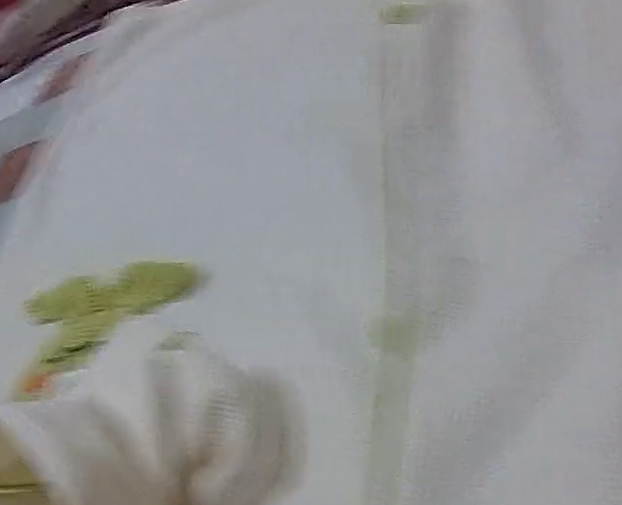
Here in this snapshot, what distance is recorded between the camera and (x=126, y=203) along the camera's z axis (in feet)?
1.35

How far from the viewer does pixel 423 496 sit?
0.22m

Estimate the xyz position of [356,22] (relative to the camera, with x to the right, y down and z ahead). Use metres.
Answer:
(0.031, -0.139, 0.422)

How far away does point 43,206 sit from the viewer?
46.0 cm

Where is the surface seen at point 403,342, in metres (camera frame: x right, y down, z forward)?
(0.034, 0.032, 0.263)

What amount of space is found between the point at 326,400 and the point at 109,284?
0.514 ft

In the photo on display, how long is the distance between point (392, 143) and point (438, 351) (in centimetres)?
11.9

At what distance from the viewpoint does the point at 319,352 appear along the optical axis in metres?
0.28

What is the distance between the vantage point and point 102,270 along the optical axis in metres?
0.38

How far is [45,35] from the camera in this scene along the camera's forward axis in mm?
697

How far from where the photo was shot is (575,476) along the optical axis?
8.00 inches

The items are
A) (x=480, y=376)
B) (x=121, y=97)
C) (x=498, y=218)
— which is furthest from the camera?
(x=121, y=97)

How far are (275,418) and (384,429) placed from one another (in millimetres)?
44

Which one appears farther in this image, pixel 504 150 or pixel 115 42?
pixel 115 42

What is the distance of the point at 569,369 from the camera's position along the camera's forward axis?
228mm

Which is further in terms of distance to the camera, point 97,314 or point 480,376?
point 97,314

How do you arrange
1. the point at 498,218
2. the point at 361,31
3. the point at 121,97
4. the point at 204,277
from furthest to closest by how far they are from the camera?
1. the point at 121,97
2. the point at 361,31
3. the point at 204,277
4. the point at 498,218

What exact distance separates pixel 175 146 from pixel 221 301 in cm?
14.2

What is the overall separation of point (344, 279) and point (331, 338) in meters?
0.03

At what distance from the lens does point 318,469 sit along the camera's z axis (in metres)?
0.24

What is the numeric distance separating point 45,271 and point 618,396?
317 mm

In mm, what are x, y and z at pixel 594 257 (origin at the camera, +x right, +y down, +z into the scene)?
(105, -2, 253)

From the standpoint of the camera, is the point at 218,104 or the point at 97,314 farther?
the point at 218,104
